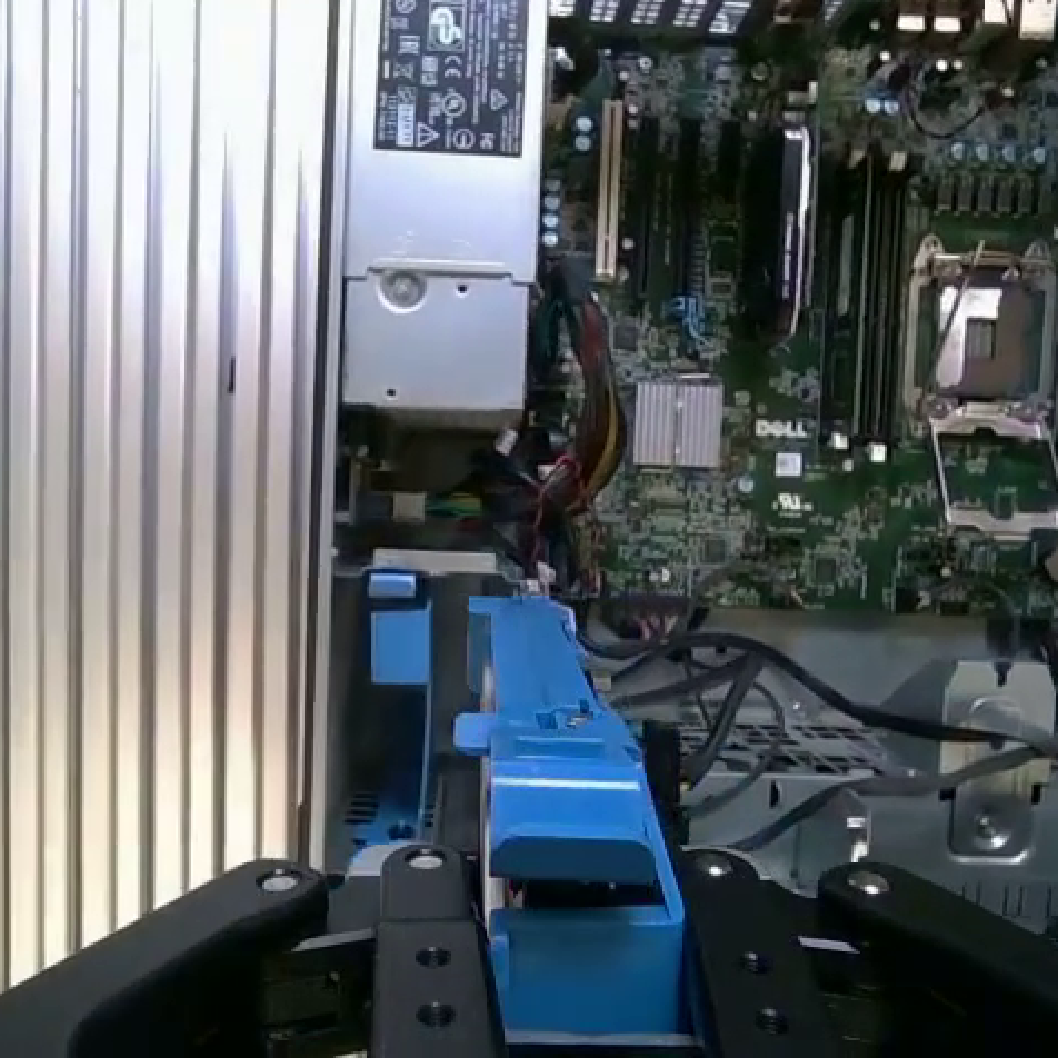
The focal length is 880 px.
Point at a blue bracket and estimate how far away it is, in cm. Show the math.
Location: (599, 967)
Opposite edges: (488, 830), (653, 802)
Size in pixels = sqrt((653 - 488)^2 + (830 - 802)^2) = 167 px
Actual size ≈ 2.1 cm
Distance from the camera = focal length * actual size / size in pixels = 880 * 2.1 / 167 = 11.1 cm
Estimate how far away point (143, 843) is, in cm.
50.1
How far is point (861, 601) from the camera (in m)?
0.47
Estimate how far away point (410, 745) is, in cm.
38.4
